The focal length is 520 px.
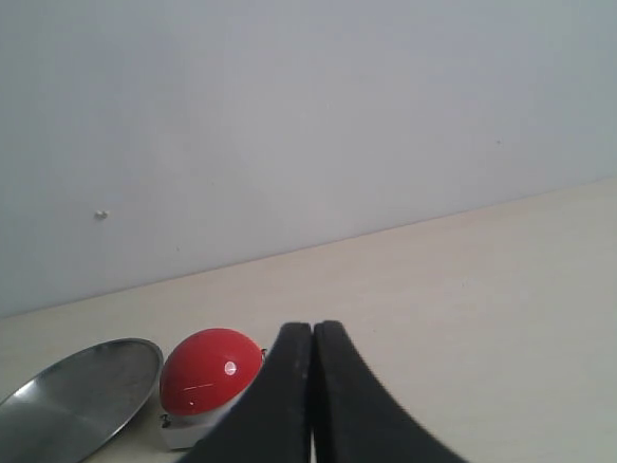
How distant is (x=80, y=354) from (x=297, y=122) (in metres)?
0.380

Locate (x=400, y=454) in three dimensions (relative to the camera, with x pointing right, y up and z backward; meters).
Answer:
(0.012, -0.029, -0.069)

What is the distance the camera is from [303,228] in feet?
2.336

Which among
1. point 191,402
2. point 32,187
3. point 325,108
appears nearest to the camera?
point 191,402

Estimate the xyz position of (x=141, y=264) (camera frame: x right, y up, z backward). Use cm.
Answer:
(-24.9, -4.9, -77.8)

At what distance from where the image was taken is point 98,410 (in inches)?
21.48

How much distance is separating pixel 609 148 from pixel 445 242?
21.8 cm

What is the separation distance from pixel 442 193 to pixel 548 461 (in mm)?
382

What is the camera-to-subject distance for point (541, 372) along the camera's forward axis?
397 millimetres

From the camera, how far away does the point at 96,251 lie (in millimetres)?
777

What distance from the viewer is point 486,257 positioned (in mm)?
561

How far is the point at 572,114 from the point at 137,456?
56.9 cm

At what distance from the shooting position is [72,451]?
19.50 inches

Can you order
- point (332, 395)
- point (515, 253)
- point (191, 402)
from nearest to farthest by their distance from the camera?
point (332, 395), point (191, 402), point (515, 253)

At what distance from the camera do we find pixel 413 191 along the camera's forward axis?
66.6 cm

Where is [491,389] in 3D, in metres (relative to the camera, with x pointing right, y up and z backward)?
(0.137, -0.118, -0.397)

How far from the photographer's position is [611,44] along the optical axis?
21.94 inches

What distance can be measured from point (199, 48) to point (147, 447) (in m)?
0.433

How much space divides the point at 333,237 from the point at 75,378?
1.168 ft

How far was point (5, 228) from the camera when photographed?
0.779m

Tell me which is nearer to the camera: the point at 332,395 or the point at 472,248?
the point at 332,395

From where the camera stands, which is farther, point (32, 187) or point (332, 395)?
point (32, 187)

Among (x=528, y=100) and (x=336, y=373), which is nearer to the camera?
(x=336, y=373)
